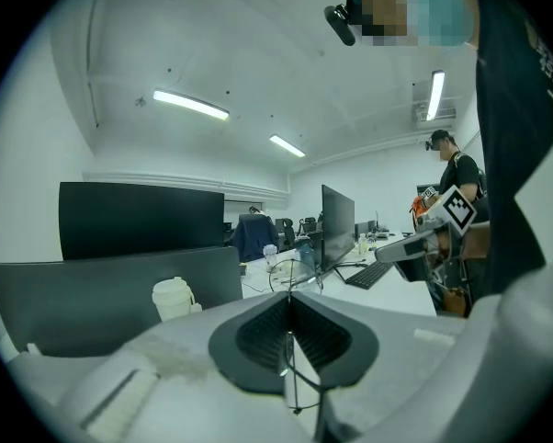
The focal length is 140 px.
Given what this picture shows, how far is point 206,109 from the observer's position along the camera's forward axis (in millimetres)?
1602

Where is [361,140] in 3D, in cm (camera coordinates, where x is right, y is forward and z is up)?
(203.3, 271.8, 198.0)

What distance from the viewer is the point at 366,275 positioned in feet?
2.015

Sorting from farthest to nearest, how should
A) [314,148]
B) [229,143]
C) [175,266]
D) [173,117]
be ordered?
[314,148], [229,143], [173,117], [175,266]

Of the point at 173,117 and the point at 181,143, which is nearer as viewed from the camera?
the point at 173,117

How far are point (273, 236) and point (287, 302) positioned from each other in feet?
4.312

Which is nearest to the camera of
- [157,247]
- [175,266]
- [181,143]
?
[175,266]

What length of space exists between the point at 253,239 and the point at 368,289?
3.259ft

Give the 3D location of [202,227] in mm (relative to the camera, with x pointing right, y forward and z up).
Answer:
(-292, 515, -24)

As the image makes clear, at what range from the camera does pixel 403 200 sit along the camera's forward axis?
2189 millimetres

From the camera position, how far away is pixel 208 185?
9.031 ft

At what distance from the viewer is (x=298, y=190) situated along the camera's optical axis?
3994mm

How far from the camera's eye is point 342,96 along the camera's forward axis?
1.890m

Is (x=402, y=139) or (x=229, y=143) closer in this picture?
(x=402, y=139)

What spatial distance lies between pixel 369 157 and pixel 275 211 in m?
2.875

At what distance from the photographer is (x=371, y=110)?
2.060 metres

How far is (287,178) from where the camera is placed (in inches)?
170.43

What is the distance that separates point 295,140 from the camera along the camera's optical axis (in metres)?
3.244

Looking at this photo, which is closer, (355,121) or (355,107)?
(355,107)

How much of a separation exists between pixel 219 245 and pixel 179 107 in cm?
301.3

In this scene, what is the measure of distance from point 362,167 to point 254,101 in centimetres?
270.3

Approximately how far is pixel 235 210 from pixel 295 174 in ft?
6.835

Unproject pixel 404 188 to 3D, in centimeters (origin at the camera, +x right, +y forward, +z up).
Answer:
(263.8, 217.3, 67.9)
